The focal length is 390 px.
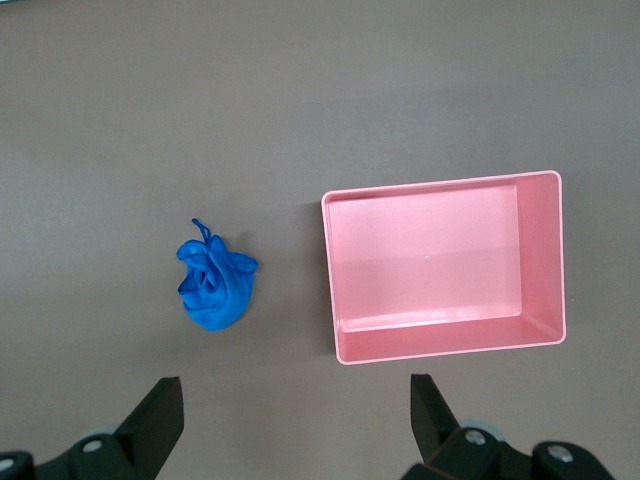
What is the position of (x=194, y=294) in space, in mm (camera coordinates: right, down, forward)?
(-196, 81, 593)

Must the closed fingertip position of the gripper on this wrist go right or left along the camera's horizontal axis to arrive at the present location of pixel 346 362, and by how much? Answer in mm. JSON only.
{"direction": "right", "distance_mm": 44}

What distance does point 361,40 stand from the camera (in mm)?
573

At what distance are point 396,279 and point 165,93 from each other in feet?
1.499

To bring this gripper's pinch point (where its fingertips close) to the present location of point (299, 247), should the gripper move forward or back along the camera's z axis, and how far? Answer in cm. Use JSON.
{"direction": "forward", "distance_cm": 44.8}

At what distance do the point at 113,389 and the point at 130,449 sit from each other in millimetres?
632

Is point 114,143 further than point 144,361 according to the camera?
No

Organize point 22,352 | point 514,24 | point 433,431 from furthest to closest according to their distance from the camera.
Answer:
point 22,352 → point 514,24 → point 433,431

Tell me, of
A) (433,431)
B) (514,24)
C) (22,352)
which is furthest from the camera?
(22,352)

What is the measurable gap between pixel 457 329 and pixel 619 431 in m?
0.345

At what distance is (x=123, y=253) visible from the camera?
2.017 ft

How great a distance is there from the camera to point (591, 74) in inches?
22.73

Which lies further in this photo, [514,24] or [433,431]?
[514,24]

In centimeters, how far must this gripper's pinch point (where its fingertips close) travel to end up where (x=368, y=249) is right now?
45.6

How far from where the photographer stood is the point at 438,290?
61.7 cm

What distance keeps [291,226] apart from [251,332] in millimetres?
186

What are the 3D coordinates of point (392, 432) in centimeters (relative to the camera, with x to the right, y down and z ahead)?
(11.8, 32.1, 64.7)

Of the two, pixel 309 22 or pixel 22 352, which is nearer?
pixel 309 22

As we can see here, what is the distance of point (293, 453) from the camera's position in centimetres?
65.3

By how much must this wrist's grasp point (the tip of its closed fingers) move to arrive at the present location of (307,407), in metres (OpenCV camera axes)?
(-0.014, 0.217, 0.479)

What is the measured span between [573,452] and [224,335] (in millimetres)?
590

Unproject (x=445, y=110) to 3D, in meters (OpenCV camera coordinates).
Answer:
(0.187, -0.199, 0.585)

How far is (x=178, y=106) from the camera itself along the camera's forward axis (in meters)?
0.586

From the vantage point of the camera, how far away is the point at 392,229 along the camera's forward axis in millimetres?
606

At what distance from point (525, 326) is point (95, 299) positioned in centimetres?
68.0

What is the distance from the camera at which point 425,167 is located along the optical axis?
1.951ft

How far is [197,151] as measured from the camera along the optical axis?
1.952ft
